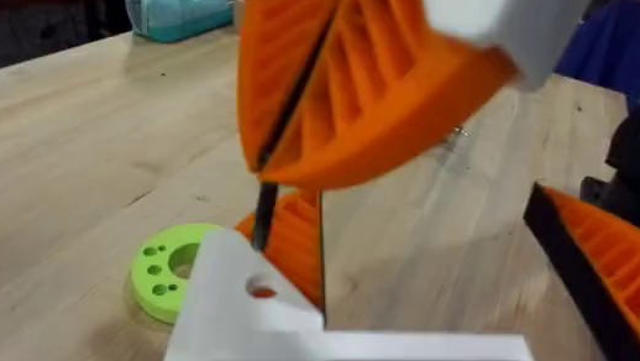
Input: i need the depth for the spot at pixel (157,137)
[cm]
Output: 49.9 centimeters.
Input: i need the depth for the spot at pixel (281,348)
[cm]
Output: 9.9 centimeters.
Input: i need the depth for the spot at pixel (215,329)
[cm]
Output: 11.0 centimeters.
Input: i need the depth for the spot at pixel (638,158)
[cm]
Output: 37.2 centimeters.
